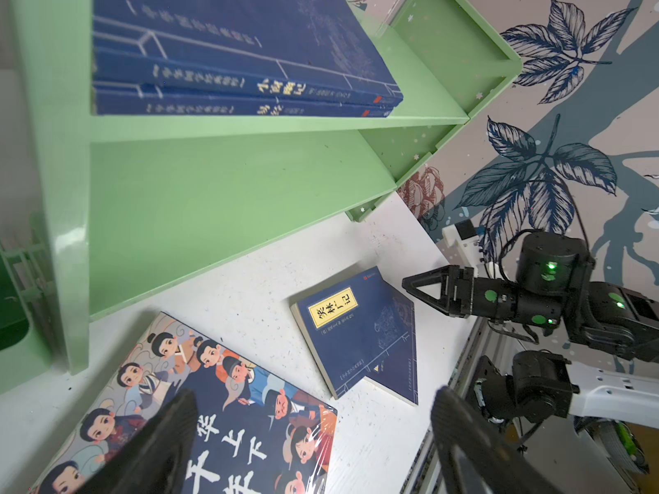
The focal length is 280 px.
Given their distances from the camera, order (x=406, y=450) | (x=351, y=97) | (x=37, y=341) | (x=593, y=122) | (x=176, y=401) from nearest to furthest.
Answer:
(x=176, y=401), (x=351, y=97), (x=37, y=341), (x=406, y=450), (x=593, y=122)

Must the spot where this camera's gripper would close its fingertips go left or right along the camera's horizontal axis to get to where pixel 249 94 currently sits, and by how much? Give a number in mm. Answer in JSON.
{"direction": "left", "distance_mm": 25}

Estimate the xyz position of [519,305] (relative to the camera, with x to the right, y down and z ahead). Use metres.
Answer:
(0.263, 0.076, 0.404)

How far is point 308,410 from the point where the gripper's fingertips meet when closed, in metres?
0.265

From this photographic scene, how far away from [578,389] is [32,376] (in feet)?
2.147

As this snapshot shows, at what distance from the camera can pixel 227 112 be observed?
104 millimetres

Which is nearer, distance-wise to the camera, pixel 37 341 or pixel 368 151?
pixel 37 341

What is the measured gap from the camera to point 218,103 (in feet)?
0.321

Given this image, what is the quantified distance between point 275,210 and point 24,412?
267 mm

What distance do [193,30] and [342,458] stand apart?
0.412 metres

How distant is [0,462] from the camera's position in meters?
0.196

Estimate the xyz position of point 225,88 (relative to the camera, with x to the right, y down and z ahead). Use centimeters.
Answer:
(-3.7, -5.2, 9.5)

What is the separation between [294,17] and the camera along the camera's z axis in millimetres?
136

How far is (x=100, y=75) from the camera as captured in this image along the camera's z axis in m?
0.067

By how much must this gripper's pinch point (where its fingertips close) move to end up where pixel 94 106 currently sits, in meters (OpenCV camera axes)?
(-0.058, -0.085, -0.024)

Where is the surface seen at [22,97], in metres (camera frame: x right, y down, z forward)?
(-0.074, -0.034, 0.062)

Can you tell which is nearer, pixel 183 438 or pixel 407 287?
pixel 183 438

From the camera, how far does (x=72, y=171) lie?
8.1 cm

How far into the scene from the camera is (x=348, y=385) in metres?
0.387

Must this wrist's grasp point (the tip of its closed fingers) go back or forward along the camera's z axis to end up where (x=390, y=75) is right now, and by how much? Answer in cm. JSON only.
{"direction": "forward", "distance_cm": 10.2}

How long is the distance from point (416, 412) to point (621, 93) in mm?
660

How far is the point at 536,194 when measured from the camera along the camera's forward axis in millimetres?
668

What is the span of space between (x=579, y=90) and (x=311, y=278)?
63.5 centimetres

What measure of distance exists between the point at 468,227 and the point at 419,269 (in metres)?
0.230

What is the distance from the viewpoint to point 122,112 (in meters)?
0.077

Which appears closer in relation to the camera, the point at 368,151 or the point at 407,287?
the point at 407,287

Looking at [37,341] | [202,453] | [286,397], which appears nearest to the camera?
[37,341]
